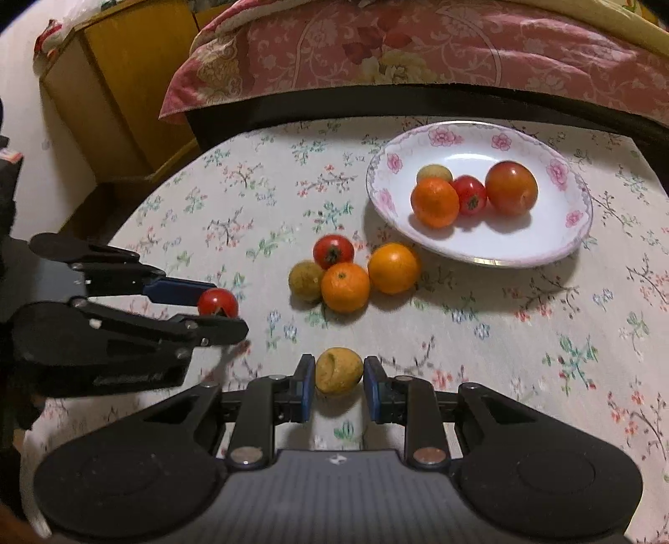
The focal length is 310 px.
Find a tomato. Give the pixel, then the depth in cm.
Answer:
(333, 251), 20.5 cm

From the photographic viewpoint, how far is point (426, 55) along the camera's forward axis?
252 millimetres

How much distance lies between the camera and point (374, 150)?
0.310 meters

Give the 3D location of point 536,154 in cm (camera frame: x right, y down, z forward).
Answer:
(18.2, -12.4, 22.2)

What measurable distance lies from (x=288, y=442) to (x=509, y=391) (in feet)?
0.423

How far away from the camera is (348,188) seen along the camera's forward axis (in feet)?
0.917

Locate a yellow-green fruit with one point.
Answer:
(305, 280)

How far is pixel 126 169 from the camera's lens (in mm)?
740

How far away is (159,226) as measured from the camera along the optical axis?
31.1 centimetres

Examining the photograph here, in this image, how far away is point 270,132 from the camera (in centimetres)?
37.8

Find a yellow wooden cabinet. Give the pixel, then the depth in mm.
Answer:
(116,83), 496 mm

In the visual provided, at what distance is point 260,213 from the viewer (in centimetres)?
28.3

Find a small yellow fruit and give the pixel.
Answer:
(339,370)

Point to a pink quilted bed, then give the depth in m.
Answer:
(418,50), 0.252 m

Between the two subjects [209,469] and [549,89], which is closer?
[209,469]

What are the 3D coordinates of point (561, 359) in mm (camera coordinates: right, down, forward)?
(137, 42, 151)

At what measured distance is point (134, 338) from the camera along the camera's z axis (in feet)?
0.396

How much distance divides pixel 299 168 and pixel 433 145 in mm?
143

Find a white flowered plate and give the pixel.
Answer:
(480, 256)

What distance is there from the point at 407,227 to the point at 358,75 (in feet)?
0.748

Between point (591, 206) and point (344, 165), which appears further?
point (344, 165)

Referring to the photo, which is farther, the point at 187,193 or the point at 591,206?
the point at 187,193

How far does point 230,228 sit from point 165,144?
2.220ft
